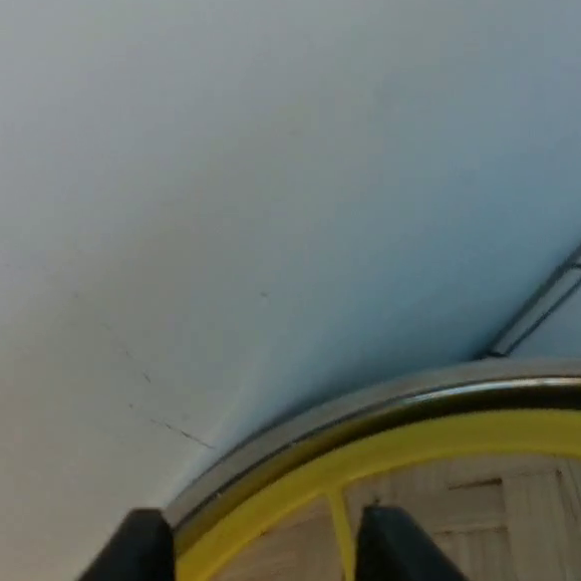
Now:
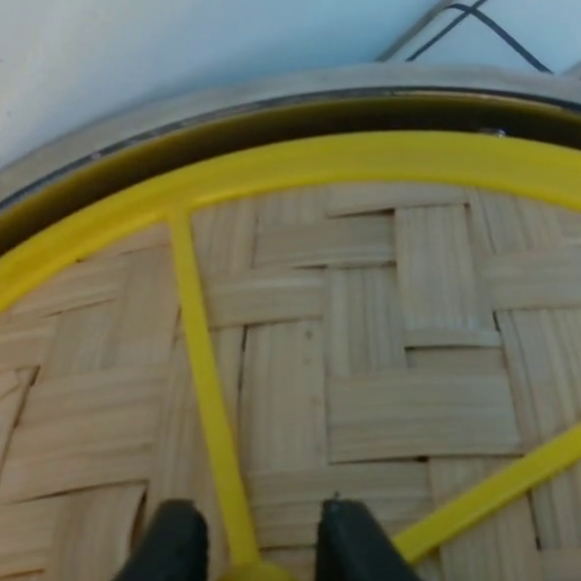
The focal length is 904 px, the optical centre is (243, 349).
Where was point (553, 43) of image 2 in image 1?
out of view
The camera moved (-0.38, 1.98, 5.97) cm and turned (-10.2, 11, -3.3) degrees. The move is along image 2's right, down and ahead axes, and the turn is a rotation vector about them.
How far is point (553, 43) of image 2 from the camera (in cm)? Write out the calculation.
Same point in image 1: out of view, so can't triangulate
Depth by eye ≈ 26.4 cm
